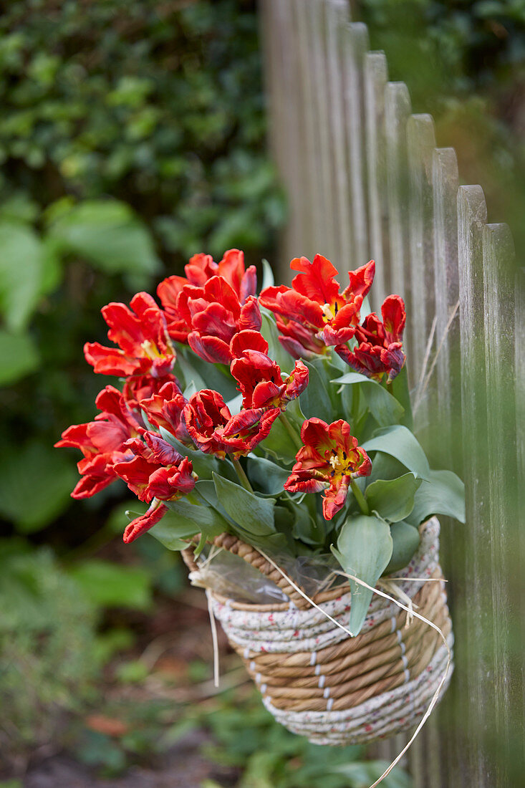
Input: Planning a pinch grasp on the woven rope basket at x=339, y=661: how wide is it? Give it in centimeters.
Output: 20.0 centimeters, roughly.
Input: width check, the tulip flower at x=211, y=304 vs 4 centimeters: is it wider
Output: Yes.
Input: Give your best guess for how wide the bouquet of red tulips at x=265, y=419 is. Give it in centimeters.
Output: Just about 35.7 centimeters.
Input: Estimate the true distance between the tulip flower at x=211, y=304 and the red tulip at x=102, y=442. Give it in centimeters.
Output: Estimated: 16.9 centimeters.
